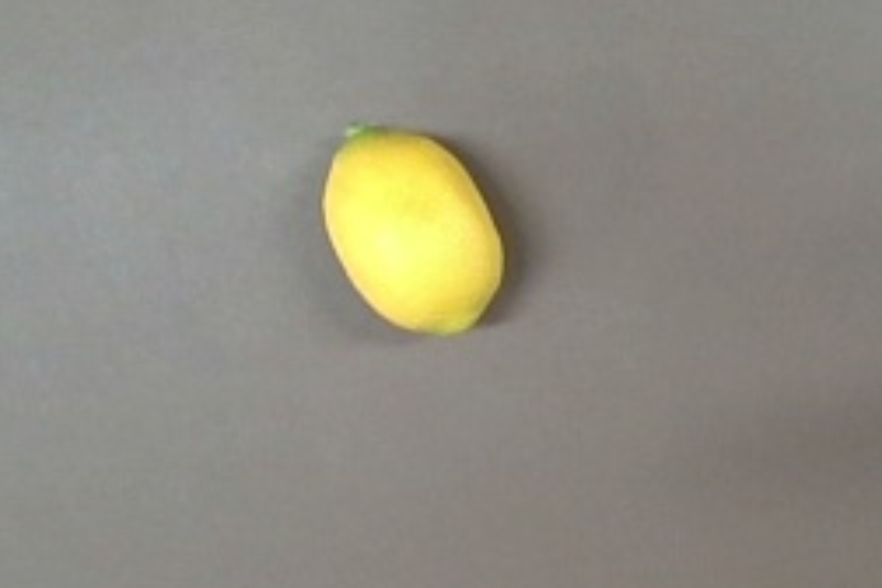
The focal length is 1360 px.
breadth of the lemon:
6.0 cm.
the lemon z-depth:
52.5 cm.
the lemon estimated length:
9.0 cm.
